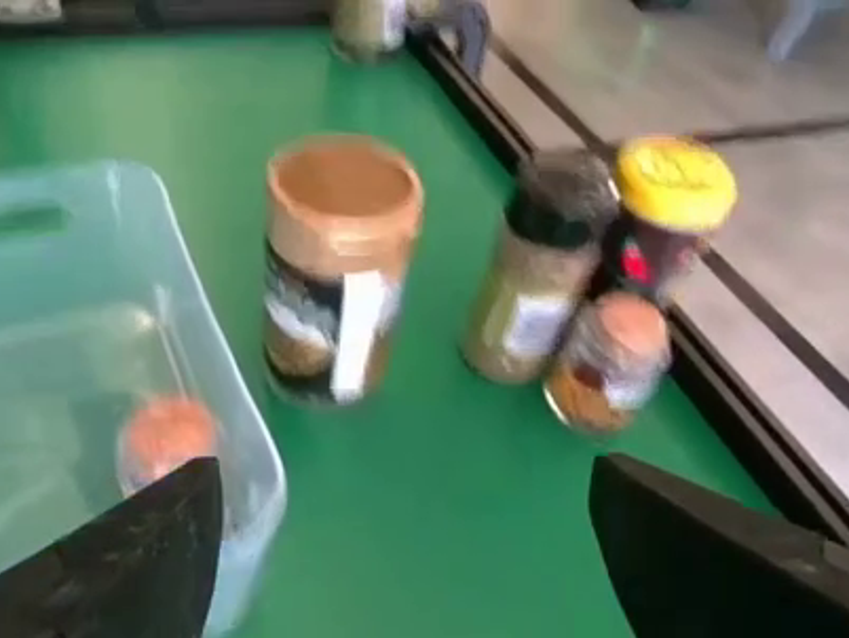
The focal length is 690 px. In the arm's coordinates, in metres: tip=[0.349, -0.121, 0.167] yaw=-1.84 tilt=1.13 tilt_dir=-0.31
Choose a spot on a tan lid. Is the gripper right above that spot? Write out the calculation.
Tan lid: pixel (630, 317)
Going straight down, the gripper lands: below the picture
Error right in the picture ≈ 0.131 m
Error up in the picture ≈ 0.171 m
Picture right, in the arm's axes = (cos(yaw), sin(yaw)) = (cos(-1.84), sin(-1.84)) = (-0.266, -0.964)
Picture up, in the arm's axes = (-sin(yaw), cos(yaw)) = (0.964, -0.266)
Move = error right × picture right + error up × picture up = 0.131 × (-0.266, -0.964) + 0.171 × (0.964, -0.266) = (0.130, -0.172) m
Target = tip + move = (0.349, -0.121) + (0.130, -0.172) = (0.479, -0.293) m
Length of the move = √(0.130² + (-0.172)²) = 0.216 m
Lined up (within 0.02 m)? 0.216 ≥ 0.02, so no
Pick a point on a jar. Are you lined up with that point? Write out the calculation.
Jar: pixel (613, 362)
Going straight down, the gripper lands: below the picture
Error right in the picture ≈ 0.125 m
Error up in the picture ≈ 0.158 m
Picture right, in the arm's axes = (cos(yaw), sin(yaw)) = (cos(-1.84), sin(-1.84)) = (-0.266, -0.964)
Picture up, in the arm's axes = (-sin(yaw), cos(yaw)) = (0.964, -0.266)
Move = error right × picture right + error up × picture up = 0.125 × (-0.266, -0.964) + 0.158 × (0.964, -0.266) = (0.119, -0.163) m
Target = tip + move = (0.349, -0.121) + (0.119, -0.163) = (0.468, -0.284) m
Length of the move = √(0.119² + (-0.163)²) = 0.202 m
Lined up (within 0.02 m)? 0.202 ≥ 0.02, so no
